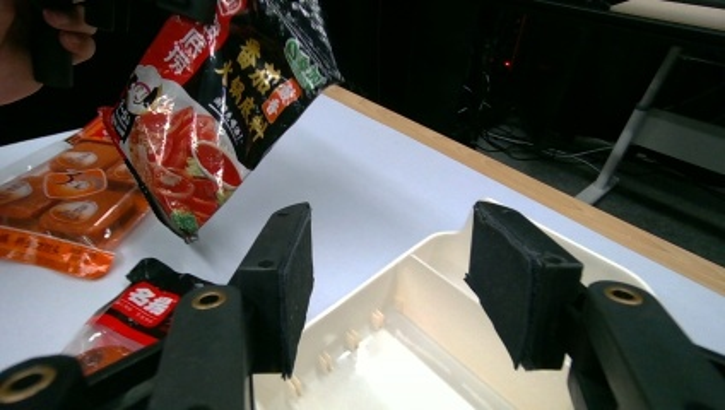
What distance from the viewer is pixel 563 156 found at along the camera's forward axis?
1825mm

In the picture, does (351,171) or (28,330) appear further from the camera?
(351,171)

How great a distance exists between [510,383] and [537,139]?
5.853ft

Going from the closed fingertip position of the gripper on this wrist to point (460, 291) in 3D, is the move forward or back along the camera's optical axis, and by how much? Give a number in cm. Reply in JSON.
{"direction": "forward", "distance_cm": 12.6}

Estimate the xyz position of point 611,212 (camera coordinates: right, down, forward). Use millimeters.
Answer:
(1018, 32, 1507)

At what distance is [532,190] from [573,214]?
0.054m

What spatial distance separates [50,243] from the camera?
12.51 inches

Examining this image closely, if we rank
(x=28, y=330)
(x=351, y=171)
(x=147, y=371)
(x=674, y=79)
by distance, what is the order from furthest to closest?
1. (x=674, y=79)
2. (x=351, y=171)
3. (x=28, y=330)
4. (x=147, y=371)

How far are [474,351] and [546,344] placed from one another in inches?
7.51

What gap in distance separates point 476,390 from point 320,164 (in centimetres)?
30.5

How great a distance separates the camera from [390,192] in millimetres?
425

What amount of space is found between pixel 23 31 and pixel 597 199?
177.4 cm

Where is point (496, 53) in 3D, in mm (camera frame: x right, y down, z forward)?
(694, -778, 1902)

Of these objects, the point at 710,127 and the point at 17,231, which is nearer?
the point at 17,231

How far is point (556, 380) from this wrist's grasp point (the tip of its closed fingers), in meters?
0.163

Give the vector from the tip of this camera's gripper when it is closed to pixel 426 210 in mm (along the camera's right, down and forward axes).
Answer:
(61, 0, 289)

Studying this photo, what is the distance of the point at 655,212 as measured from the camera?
1519 mm

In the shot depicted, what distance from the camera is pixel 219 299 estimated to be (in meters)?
0.064

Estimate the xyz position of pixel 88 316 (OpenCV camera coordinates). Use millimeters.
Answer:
(-210, 86, 283)

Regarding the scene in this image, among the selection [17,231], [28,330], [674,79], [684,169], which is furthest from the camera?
[684,169]

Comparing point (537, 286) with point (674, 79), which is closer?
point (537, 286)

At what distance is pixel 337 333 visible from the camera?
250mm

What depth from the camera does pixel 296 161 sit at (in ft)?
1.535

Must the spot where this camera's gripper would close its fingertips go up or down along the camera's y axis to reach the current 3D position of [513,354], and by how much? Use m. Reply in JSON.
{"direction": "down", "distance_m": 0.026}

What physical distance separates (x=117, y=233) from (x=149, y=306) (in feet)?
0.331

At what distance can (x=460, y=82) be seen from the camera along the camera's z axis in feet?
5.369

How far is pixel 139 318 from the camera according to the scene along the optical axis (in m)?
0.270
